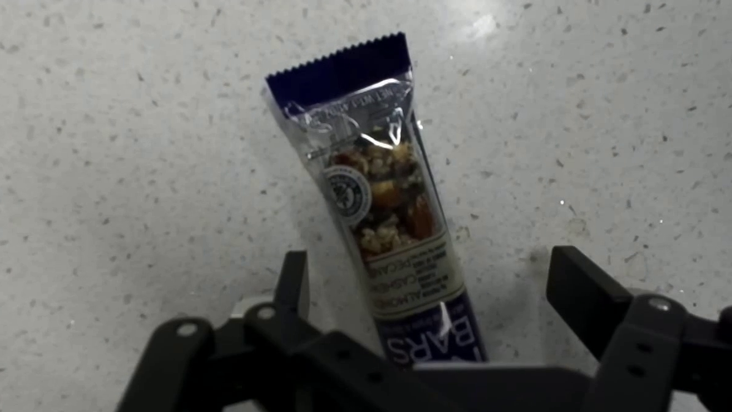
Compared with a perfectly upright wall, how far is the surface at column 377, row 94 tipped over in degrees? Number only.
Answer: 79
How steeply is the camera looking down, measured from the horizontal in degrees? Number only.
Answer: 80
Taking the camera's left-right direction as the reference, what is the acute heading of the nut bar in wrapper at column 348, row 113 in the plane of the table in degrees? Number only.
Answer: 75
